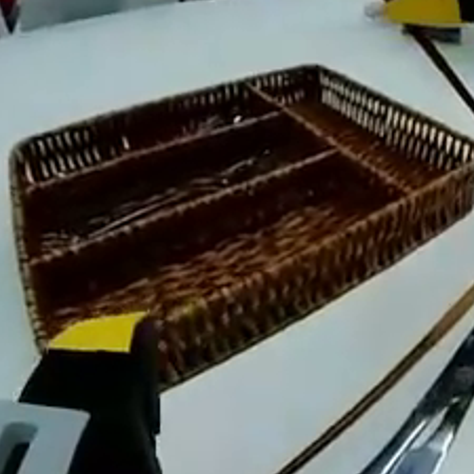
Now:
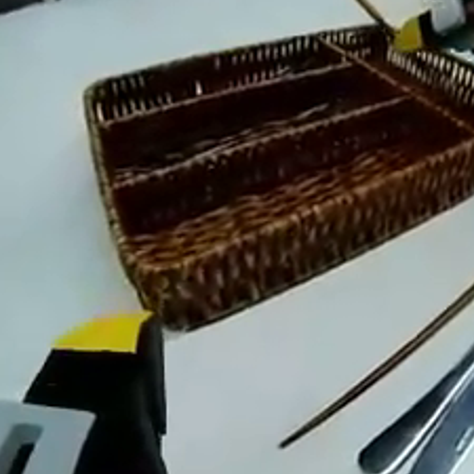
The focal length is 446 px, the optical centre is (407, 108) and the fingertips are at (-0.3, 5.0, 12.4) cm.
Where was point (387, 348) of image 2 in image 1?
[312, 433]
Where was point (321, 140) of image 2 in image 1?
[243, 203]
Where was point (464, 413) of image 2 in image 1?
out of view
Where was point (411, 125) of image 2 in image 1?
[338, 182]
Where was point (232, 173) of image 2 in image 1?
[151, 243]
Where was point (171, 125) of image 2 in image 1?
[94, 188]
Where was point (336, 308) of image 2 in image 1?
[256, 389]
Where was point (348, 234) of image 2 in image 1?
[266, 311]
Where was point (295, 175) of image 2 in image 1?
[218, 241]
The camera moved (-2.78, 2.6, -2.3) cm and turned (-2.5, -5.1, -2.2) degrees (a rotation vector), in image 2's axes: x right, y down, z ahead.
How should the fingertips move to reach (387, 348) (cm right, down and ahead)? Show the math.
Same point in image 1: (312, 433)
Lens distortion: too large to triangulate
Estimated depth ≈ 21.0 cm
Right of the camera ≈ -1.1 cm
Down from the camera ≈ 12.6 cm
Offset = (right, down, depth) - fingertips = (-1.1, 12.6, 21.0) - (-0.3, 5.0, 12.4) = (-0.8, 7.6, 8.6) cm
If I closed now, would that point be between the fingertips? no
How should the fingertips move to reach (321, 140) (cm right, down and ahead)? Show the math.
Same point in image 1: (243, 203)
Lens distortion: too large to triangulate
Estimated depth ≈ 32.1 cm
Right of the camera = (x - centre x) · depth / focal length = (321 - 407) · 32.1 / 446 = -6.2 cm
Down from the camera = (y - centre y) · depth / focal length = (140 - 108) · 32.1 / 446 = 2.3 cm
Offset = (right, down, depth) - fingertips = (-6.2, 2.3, 32.1) - (-0.3, 5.0, 12.4) = (-5.9, -2.7, 19.7) cm
If I closed now, would that point be between the fingertips? no
